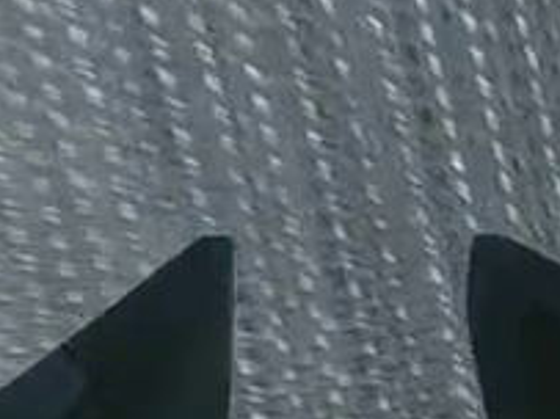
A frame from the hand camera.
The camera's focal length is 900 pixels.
Query: Estimate the distance from the camera to point x=95, y=263. Give it in millimeters. Don't use digits.
Result: one hundred sixty-three millimetres
Query: Camera distance of point x=470, y=194 in millimeters? Don't use digits.
Result: one hundred forty-six millimetres
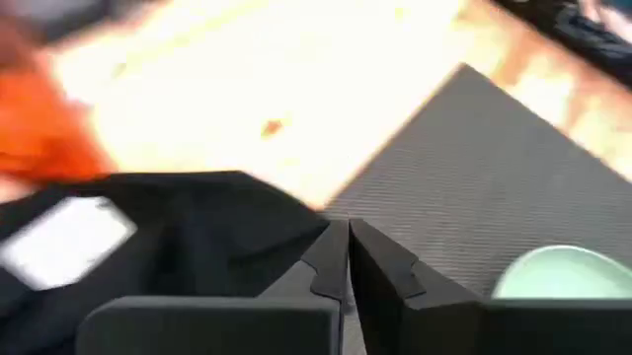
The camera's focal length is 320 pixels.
Query: Estimate the distance from the camera to point x=394, y=299. Give it in millimeters. Don't use digits.
Result: sixty-one millimetres
Query: Camera distance of point x=525, y=278 in millimeters? Don't use digits.
Result: two hundred ninety-seven millimetres
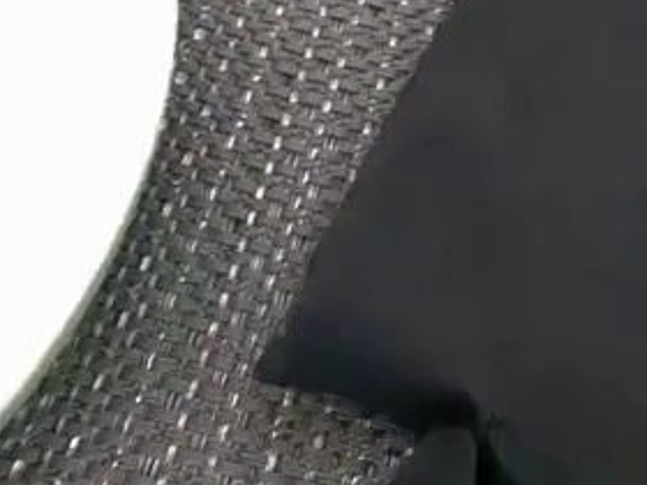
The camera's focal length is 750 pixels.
Query: Estimate the distance from the camera to point x=158, y=331. Give it in millimeters. Don't use digits.
Result: one hundred twenty-five millimetres
Query: Camera distance of point x=160, y=88 in millimeters? Don't use digits.
Result: one hundred eleven millimetres
